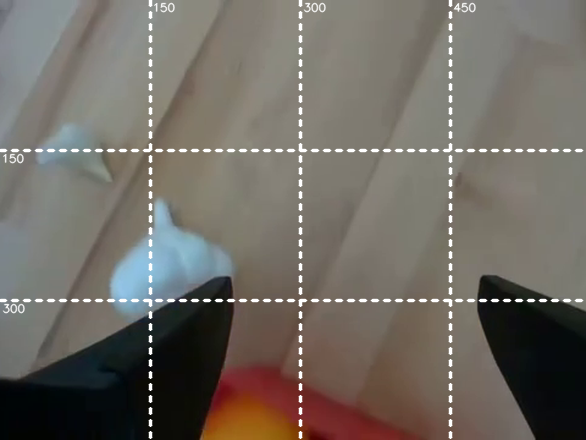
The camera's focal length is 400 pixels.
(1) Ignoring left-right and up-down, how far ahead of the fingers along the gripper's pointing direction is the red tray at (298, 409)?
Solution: About 4.2 centimetres.
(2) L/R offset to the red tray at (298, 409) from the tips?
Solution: About 2.2 centimetres to the left, I think.
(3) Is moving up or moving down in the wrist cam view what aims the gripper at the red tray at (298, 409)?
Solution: Down in the wrist-cam view.
